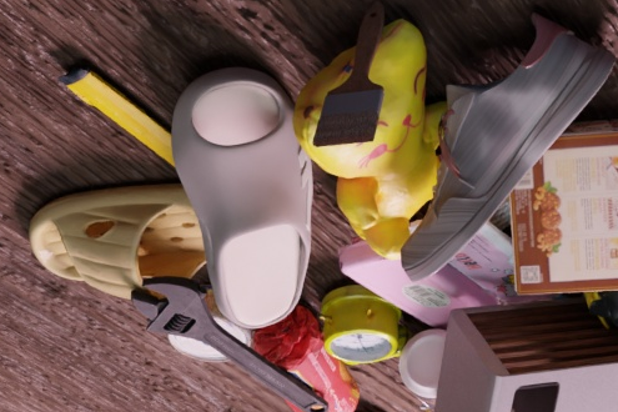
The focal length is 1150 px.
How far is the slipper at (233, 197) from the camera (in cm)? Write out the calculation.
Opposite edges: (213, 70), (286, 316)
Real span across the view: about 21.5 cm
Span in the image = sqrt((286 - 213)^2 + (316 - 70)^2) = 257 px
Distance = focal length * real span / span in the image = 1150 * 21.5 / 257 = 96.2 cm
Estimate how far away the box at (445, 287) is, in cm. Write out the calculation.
Opposite edges: (339, 269), (512, 245)
Real span across the view: about 16.5 cm
Span in the image = sqrt((512 - 339)^2 + (269 - 245)^2) = 175 px
Distance = focal length * real span / span in the image = 1150 * 16.5 / 175 = 108.4 cm
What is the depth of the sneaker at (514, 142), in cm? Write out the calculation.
Opposite edges: (593, 44), (402, 268)
Real span across the view: about 23.0 cm
Span in the image = sqrt((593 - 402)^2 + (268 - 44)^2) = 294 px
Distance = focal length * real span / span in the image = 1150 * 23.0 / 294 = 90.0 cm
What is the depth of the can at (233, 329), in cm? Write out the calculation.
Opposite edges: (206, 297), (251, 343)
Real span across the view: about 6.6 cm
Span in the image = sqrt((251 - 206)^2 + (343 - 297)^2) = 64 px
Distance = focal length * real span / span in the image = 1150 * 6.6 / 64 = 118.6 cm
